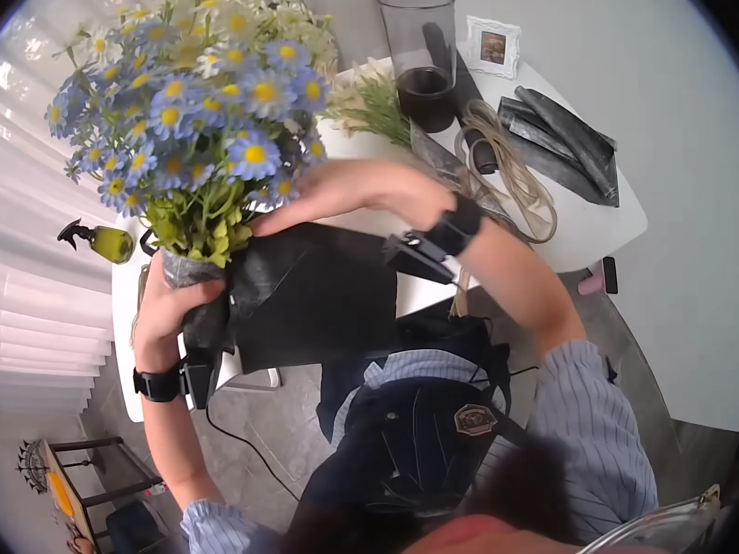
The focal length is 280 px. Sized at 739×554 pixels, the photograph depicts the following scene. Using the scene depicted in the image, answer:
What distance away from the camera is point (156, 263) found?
0.21m

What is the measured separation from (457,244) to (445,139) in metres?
0.31

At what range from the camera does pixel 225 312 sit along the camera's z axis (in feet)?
0.82

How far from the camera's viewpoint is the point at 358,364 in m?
0.50

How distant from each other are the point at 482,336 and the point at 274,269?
1.480ft

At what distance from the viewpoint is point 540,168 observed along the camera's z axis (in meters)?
0.39

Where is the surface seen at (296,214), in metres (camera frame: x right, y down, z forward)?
(-0.054, -0.046, 0.202)

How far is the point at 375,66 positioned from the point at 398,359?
0.56 m

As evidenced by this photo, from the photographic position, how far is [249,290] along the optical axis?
0.821 ft

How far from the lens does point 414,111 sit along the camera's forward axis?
0.47m

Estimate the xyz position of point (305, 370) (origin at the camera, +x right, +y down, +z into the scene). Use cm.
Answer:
(-26.9, 39.7, 114.4)

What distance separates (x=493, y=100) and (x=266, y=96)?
52.5 cm

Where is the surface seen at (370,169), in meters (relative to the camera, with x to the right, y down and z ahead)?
(0.001, -0.081, 0.204)

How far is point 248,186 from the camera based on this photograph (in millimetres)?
167

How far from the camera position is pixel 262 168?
0.329 ft

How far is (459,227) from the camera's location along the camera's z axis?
211mm

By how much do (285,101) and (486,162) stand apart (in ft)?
1.28

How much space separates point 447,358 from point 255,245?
35.6cm
